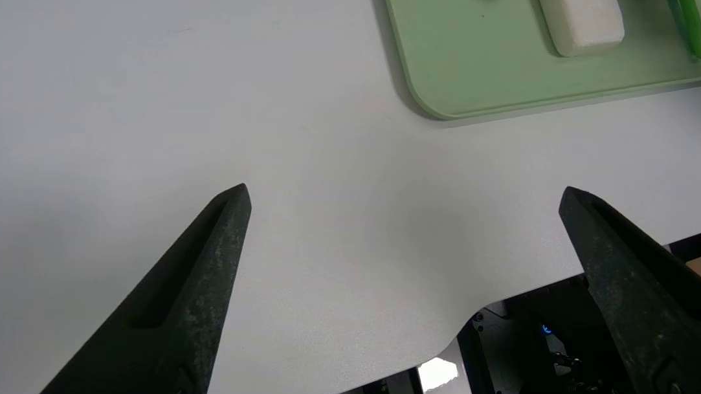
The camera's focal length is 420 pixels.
1. What's the camera depth reading for point (557, 252)? Answer in a sentence.
That's 12.8 in.
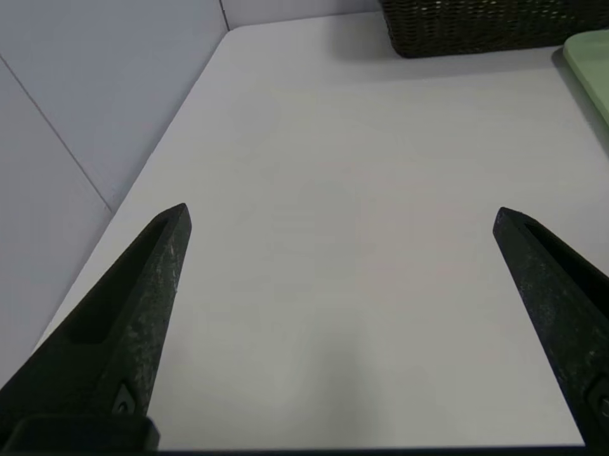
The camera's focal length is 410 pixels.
2. What's the camera depth reading for point (192, 276)? Answer in a sentence.
That's 12.0 in.
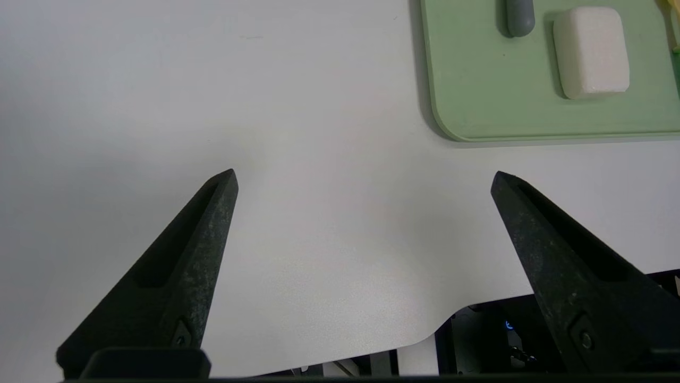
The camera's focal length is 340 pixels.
3. What's the camera depth reading for point (513, 111)? Answer in a sentence.
That's 12.7 in.
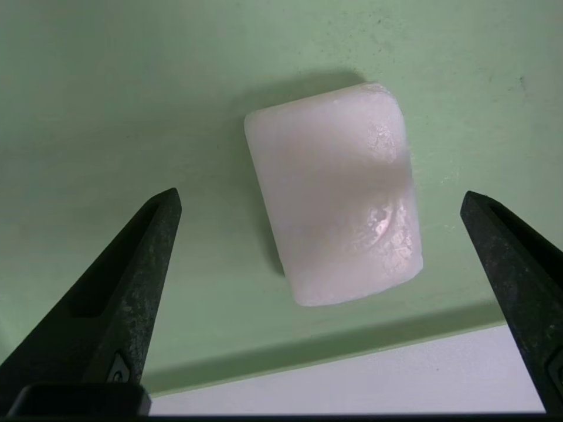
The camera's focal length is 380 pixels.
4. What's the camera depth reading for point (348, 247)? Answer in a sentence.
That's 6.1 in.
